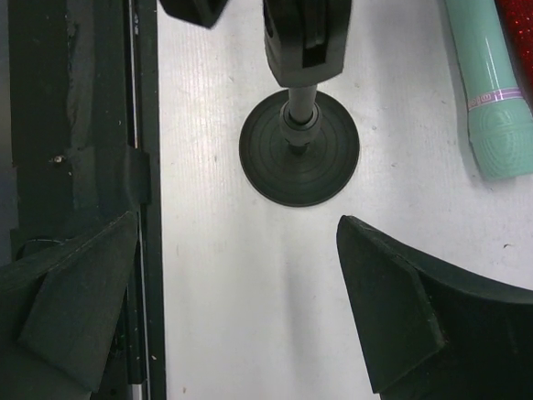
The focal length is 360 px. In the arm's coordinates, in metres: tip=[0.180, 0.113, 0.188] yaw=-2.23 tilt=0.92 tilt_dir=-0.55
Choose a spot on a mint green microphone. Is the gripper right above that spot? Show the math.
Mint green microphone: pixel (502, 124)
Spot straight below the gripper: (268, 207)
Error right in the picture ≈ 0.185 m
Error up in the picture ≈ 0.066 m
Picture right, in the arm's axes = (cos(yaw), sin(yaw)) = (cos(-2.23), sin(-2.23)) = (-0.612, -0.790)
Picture up, in the arm's axes = (-sin(yaw), cos(yaw)) = (0.790, -0.612)
Move = error right × picture right + error up × picture up = 0.185 × (-0.612, -0.790) + 0.066 × (0.790, -0.612) = (-0.061, -0.187) m
Goal = tip + move = (0.180, 0.113) + (-0.061, -0.187) = (0.119, -0.074) m
Length of the move = √((-0.061)² + (-0.187)²) = 0.197 m
Lined up (within 0.02 m)? 0.197 ≥ 0.02, so no
